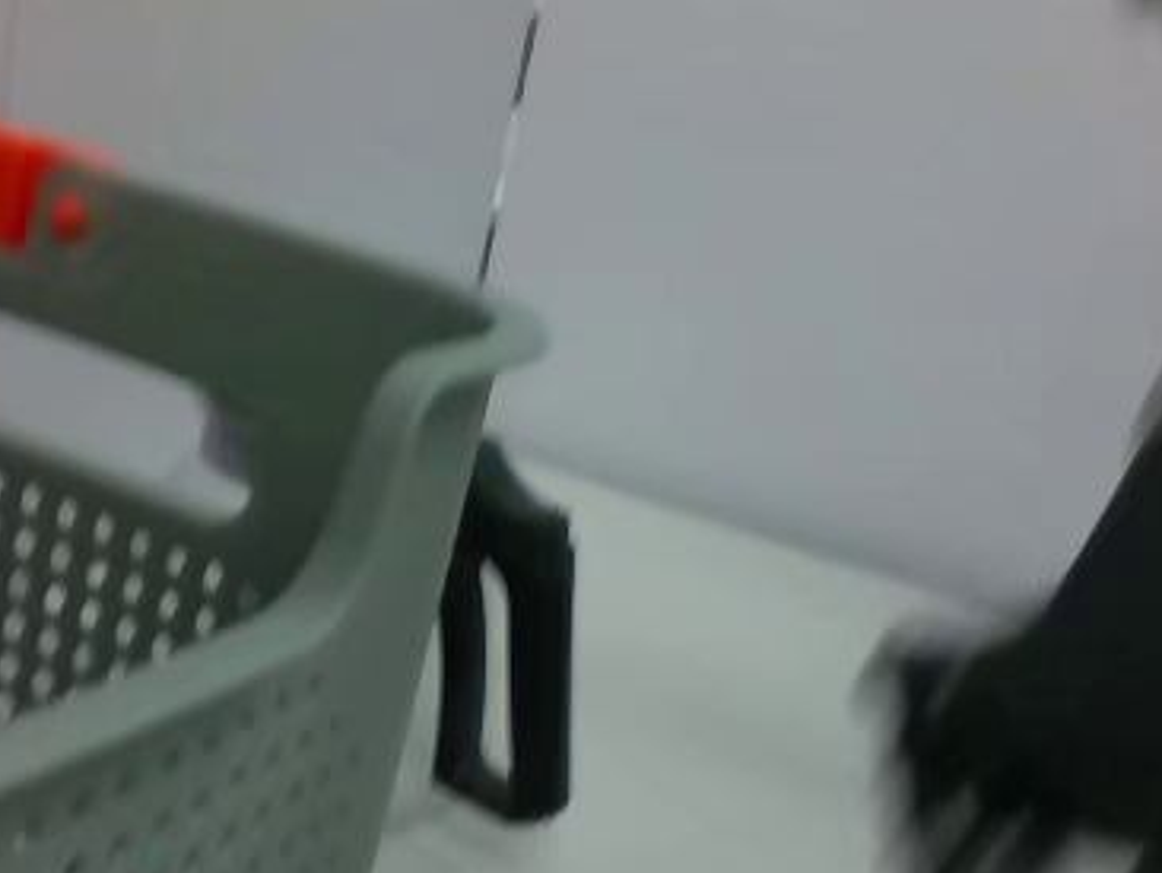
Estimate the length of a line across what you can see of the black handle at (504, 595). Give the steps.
Real span ≈ 10.0 cm
Edges: (500, 817), (508, 461)
Span in pixels = √((508 - 500)² + (817 - 461)²) = 356 px
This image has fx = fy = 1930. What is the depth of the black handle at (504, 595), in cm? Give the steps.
Depth = focal length · real span / span in pixels = 1930 · 10.0 / 356 = 54.2 cm
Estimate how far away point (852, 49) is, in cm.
84.0
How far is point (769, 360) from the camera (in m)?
0.896
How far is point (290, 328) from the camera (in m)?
0.375
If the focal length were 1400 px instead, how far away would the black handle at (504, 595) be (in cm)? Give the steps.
Depth = focal length · real span / span in pixels = 1400 · 10.0 / 356 = 39.3 cm
